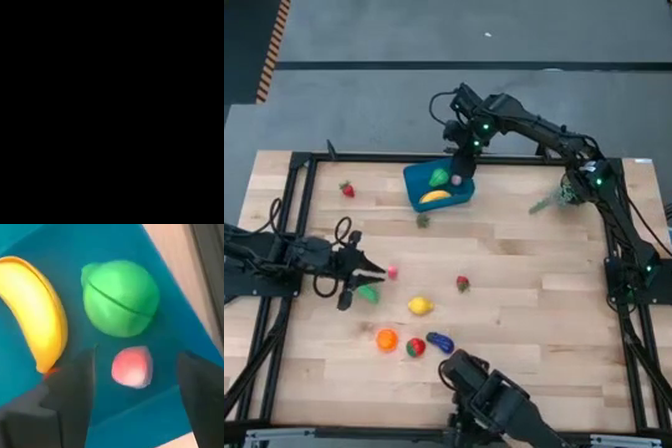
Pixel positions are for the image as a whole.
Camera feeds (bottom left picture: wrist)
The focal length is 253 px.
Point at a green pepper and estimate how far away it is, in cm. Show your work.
Pixel: (120, 298)
Endpoints: (118, 260), (125, 337)
Apparent size = √((125 - 118)² + (337 - 260)²) = 77 px
Physical size ≈ 4.9 cm
Distance = focal length × physical size / apparent size = 253 × 4.9 / 77 = 16.1 cm
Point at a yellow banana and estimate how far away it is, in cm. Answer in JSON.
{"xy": [34, 318], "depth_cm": 17.4}
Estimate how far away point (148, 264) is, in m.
0.16
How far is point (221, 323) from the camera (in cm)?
16.7
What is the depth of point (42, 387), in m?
0.07
